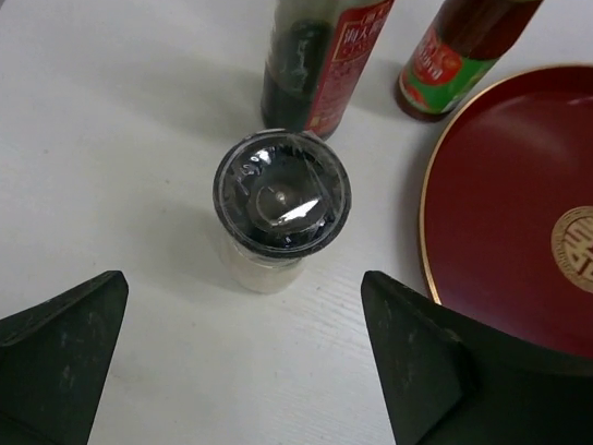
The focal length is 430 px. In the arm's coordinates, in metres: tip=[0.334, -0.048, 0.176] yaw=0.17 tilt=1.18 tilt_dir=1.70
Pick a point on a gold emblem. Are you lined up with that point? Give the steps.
Gold emblem: at (582, 233)
Going straight down, the gripper lands at: (228, 324)
Error right in the picture: about 0.277 m
Error up in the picture: about 0.070 m
Picture right, in the arm's axes = (cos(yaw), sin(yaw)) = (cos(0.17), sin(0.17)) = (0.986, 0.169)
Picture up, in the arm's axes = (-sin(yaw), cos(yaw)) = (-0.169, 0.986)
Move = error right * picture right + error up * picture up = 0.277 * (0.986, 0.169) + 0.070 * (-0.169, 0.986) = (0.261, 0.116) m
Target = tip + move = (0.334, -0.048) + (0.261, 0.116) = (0.595, 0.068) m
Length of the move = sqrt(0.261^2 + 0.116^2) = 0.286 m
Lined up (within 0.02 m)? 0.286 >= 0.02, so no
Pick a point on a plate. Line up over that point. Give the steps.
Plate: at (517, 216)
Going straight down, the gripper lands at: (228, 324)
Error right in the picture: about 0.225 m
Error up in the picture: about 0.083 m
Picture right, in the arm's axes = (cos(yaw), sin(yaw)) = (cos(0.17), sin(0.17)) = (0.986, 0.169)
Picture up, in the arm's axes = (-sin(yaw), cos(yaw)) = (-0.169, 0.986)
Move = error right * picture right + error up * picture up = 0.225 * (0.986, 0.169) + 0.083 * (-0.169, 0.986) = (0.208, 0.120) m
Target = tip + move = (0.334, -0.048) + (0.208, 0.120) = (0.542, 0.072) m
Length of the move = sqrt(0.208^2 + 0.120^2) = 0.240 m
Lined up already (within 0.02 m)? 0.240 >= 0.02, so no
